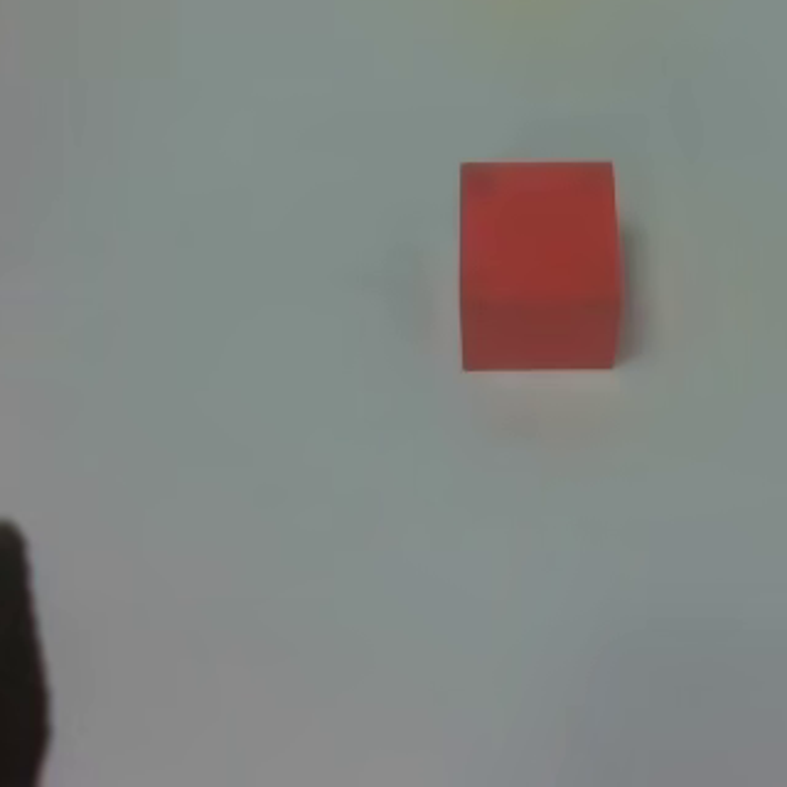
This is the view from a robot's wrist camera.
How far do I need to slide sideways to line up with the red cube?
Right 14 mm
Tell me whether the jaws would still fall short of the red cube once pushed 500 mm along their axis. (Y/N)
N
